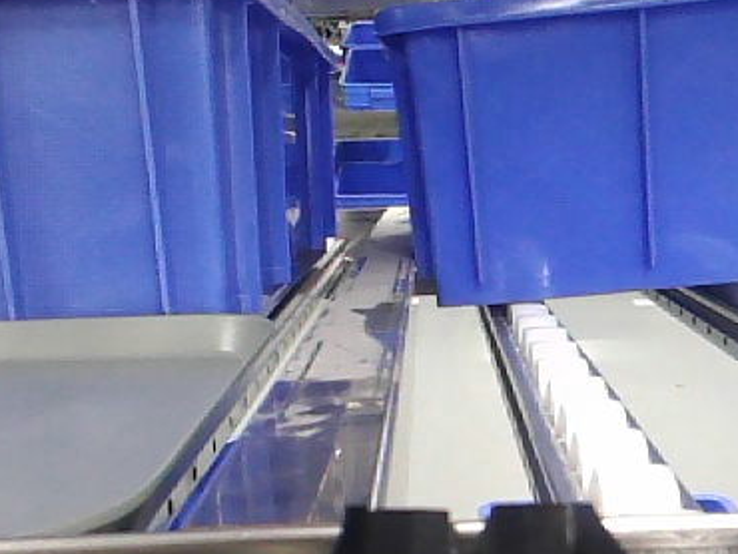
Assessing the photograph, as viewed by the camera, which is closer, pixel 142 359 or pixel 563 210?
pixel 142 359

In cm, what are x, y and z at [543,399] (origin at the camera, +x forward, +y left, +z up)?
(38.4, -6.9, -4.8)

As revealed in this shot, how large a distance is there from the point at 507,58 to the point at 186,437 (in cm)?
30.5

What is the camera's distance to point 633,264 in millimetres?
570

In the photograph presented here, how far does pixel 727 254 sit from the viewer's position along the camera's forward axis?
1.845 ft

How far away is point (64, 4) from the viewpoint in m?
0.424

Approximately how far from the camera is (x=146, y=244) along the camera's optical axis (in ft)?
1.466

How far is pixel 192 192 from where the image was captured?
44.5cm

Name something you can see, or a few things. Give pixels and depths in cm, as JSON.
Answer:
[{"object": "grey tray", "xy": [0, 417], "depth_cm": 37.9}]

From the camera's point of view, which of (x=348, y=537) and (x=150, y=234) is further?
(x=150, y=234)

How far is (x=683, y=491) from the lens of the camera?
0.936ft

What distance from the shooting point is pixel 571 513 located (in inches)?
4.12

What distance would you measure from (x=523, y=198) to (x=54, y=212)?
0.254 m

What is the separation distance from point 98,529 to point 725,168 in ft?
1.344

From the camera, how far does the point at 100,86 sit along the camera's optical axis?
1.425ft

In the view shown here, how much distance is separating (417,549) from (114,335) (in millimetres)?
367

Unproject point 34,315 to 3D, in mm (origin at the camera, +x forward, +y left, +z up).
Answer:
(450, 146, -17)

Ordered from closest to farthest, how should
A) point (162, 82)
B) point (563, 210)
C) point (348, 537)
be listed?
point (348, 537), point (162, 82), point (563, 210)
